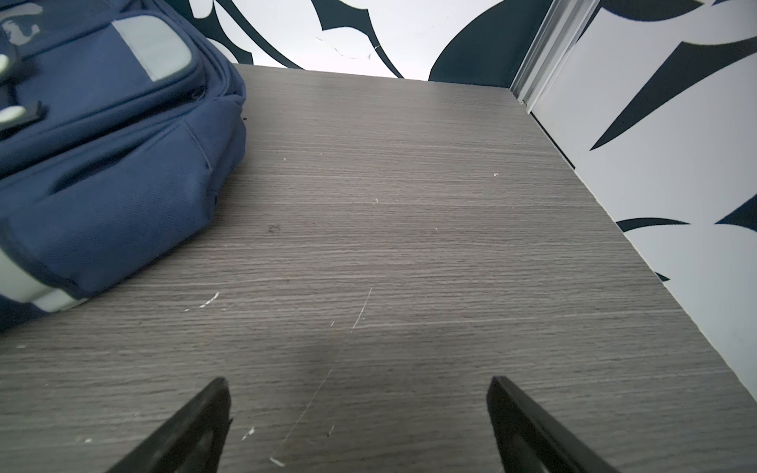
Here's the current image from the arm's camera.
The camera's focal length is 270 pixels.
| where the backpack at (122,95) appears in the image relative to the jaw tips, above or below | Above. |
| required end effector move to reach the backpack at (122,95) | 14 cm to the left; 9 cm up; 11 cm forward. |
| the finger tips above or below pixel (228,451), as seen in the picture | Above. |
